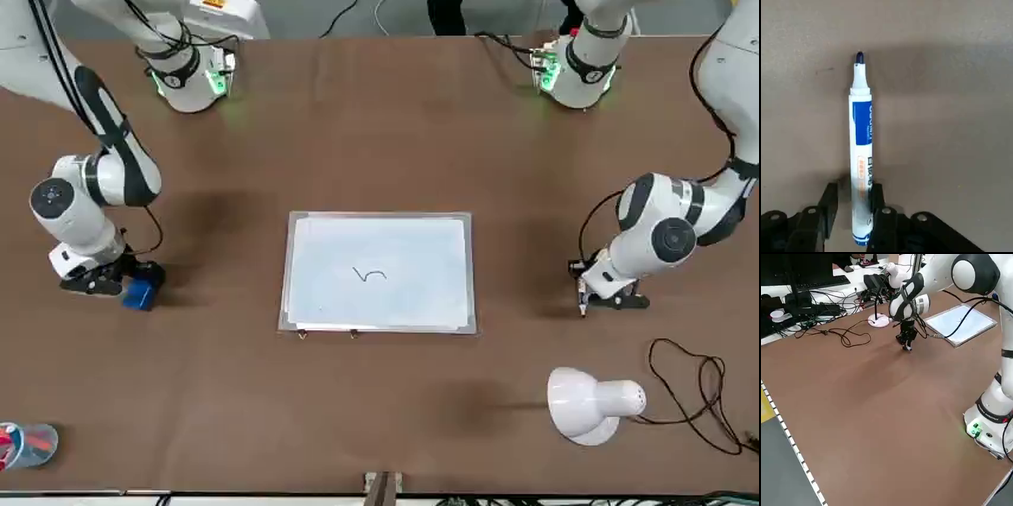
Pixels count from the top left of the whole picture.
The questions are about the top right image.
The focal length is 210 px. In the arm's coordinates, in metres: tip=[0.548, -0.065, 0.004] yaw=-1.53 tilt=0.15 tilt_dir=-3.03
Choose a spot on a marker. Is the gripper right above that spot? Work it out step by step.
Marker: at (861, 157)
Going straight down, the gripper lands at: (855, 194)
Gap right in the image ≈ 0.005 m
Gap up in the image ≈ 0.036 m
Image right, in the arm's axes = (cos(yaw), sin(yaw)) = (cos(-1.53), sin(-1.53)) = (0.041, -0.999)
Image up, in the arm's axes = (-sin(yaw), cos(yaw)) = (0.999, 0.041)
Move = gap right × image right + gap up × image up = 0.005 × (0.041, -0.999) + 0.036 × (0.999, 0.041) = (0.036, -0.004) m
Target = tip + move = (0.548, -0.065) + (0.036, -0.004) = (0.584, -0.069) m
Length of the move = √(0.036² + (-0.004)²) = 0.036 m
Lined up (within 0.02 m)? 0.036 ≥ 0.02, so no
